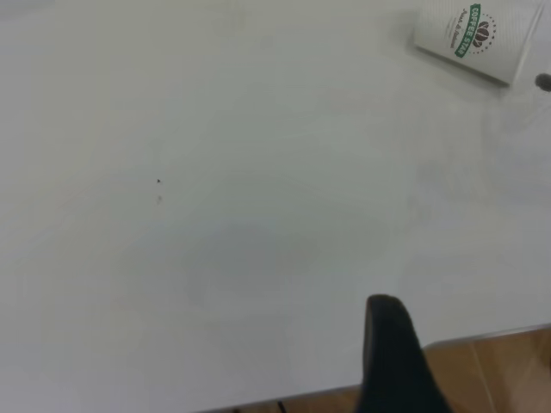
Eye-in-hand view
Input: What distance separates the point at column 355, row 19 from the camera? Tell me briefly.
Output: Depth: 0.650 metres.
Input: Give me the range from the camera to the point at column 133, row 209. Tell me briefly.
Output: Close to 0.538 metres.
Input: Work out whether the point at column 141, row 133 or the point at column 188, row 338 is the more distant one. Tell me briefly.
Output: The point at column 141, row 133.
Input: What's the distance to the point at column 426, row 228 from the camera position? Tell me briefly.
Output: 0.525 metres, roughly.
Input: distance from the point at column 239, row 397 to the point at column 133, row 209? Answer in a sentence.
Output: It's about 0.215 metres.
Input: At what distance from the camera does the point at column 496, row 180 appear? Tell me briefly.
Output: 0.548 metres.
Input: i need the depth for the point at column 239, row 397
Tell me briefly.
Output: Somewhere near 0.457 metres.
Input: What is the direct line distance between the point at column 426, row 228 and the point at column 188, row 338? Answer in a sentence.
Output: It's about 0.252 metres.
